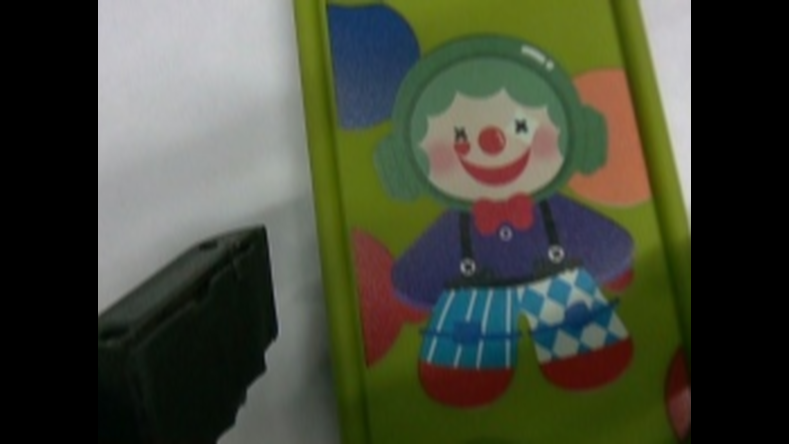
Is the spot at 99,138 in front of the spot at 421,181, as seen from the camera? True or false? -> false
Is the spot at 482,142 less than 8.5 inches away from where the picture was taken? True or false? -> true
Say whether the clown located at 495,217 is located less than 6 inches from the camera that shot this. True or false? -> true
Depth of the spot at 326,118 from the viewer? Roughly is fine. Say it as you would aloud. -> four inches
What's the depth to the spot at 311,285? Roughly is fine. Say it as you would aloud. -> four inches
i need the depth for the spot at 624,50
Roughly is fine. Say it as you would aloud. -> four inches
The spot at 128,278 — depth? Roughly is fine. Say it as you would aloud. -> five inches
